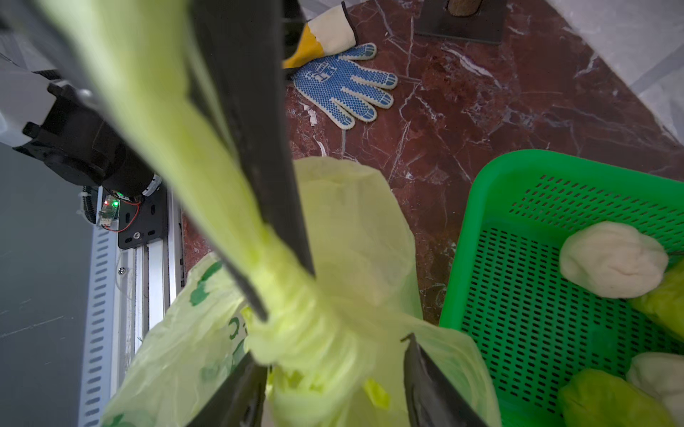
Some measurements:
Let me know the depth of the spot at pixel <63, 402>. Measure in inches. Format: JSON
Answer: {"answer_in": 11.7}
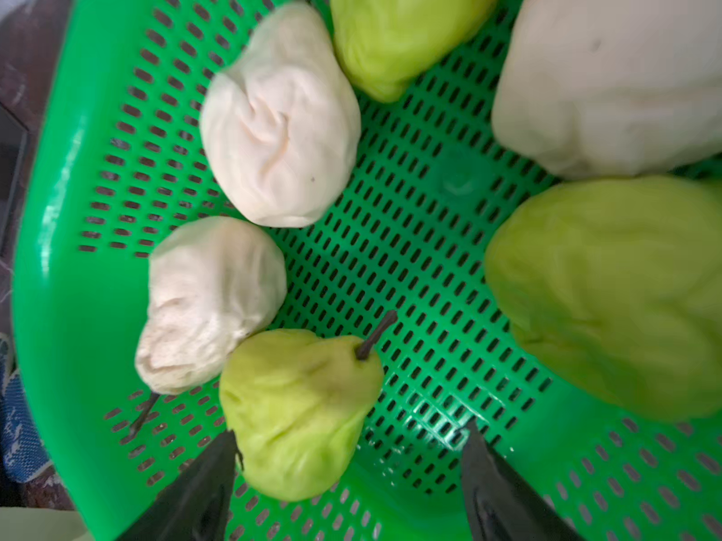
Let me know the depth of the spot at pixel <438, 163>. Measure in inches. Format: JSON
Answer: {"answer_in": 6.2}
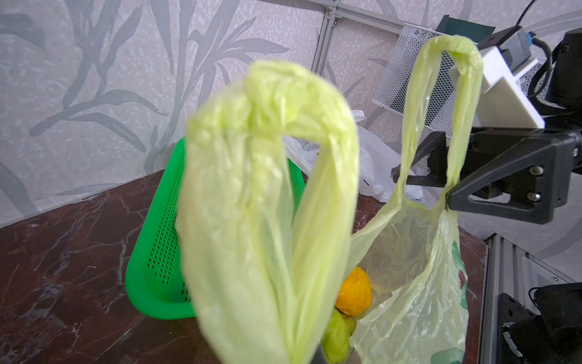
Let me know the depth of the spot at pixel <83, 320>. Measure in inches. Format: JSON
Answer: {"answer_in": 11.4}
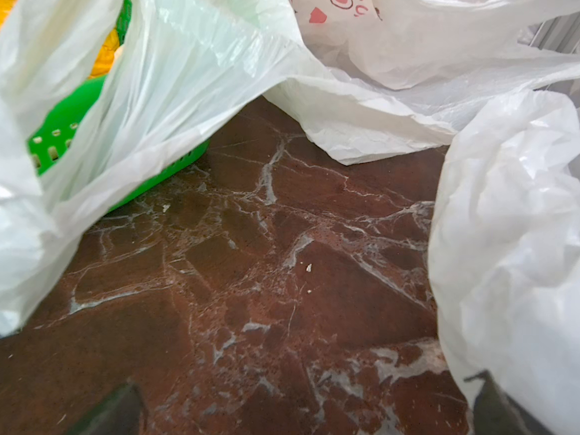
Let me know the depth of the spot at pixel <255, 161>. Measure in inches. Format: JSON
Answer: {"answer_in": 10.6}
